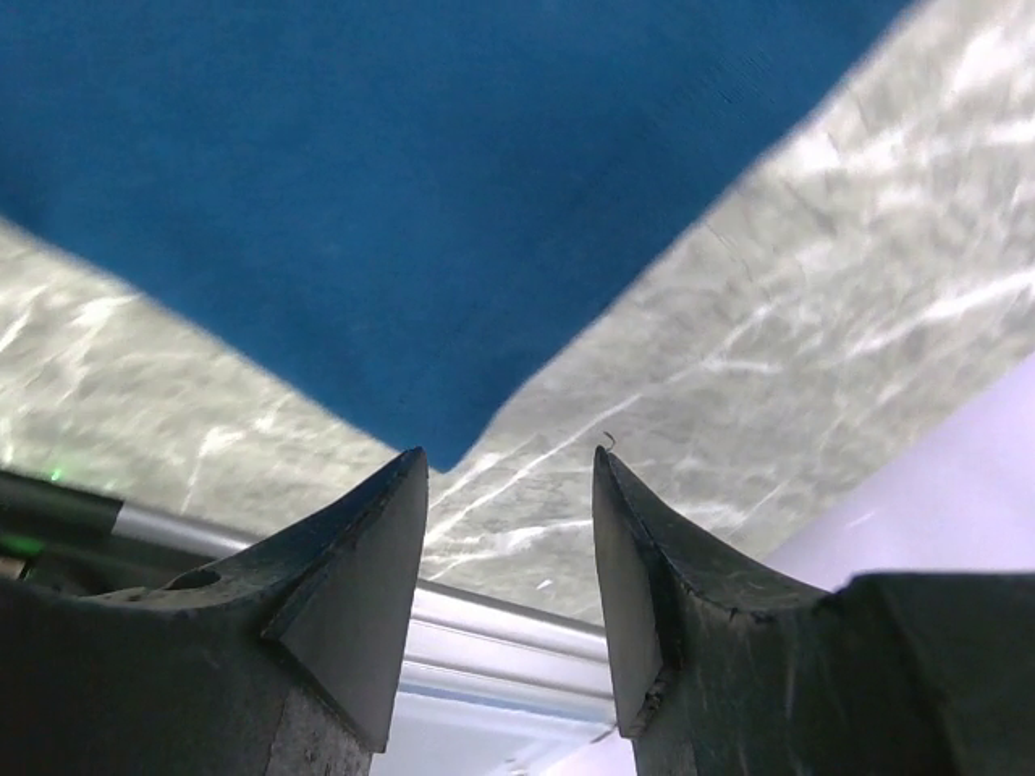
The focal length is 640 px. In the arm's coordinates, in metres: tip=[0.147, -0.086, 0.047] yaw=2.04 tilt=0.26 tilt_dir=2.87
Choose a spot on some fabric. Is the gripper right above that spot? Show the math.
Fabric: at (390, 194)
Spot straight below the gripper: (488, 366)
Gap right in the picture ≈ -0.019 m
Gap up in the picture ≈ 0.052 m
Picture right, in the arm's axes = (cos(yaw), sin(yaw)) = (cos(2.04), sin(2.04)) = (-0.452, 0.892)
Picture up, in the arm's axes = (-sin(yaw), cos(yaw)) = (-0.892, -0.452)
Move = gap right × picture right + gap up × picture up = -0.019 × (-0.452, 0.892) + 0.052 × (-0.892, -0.452) = (-0.038, -0.040) m
New position = tip + move = (0.147, -0.086) + (-0.038, -0.040) = (0.109, -0.126) m
Length of the move = √((-0.038)² + (-0.040)²) = 0.055 m
Lined up (within 0.02 m)? 0.055 ≥ 0.02, so no
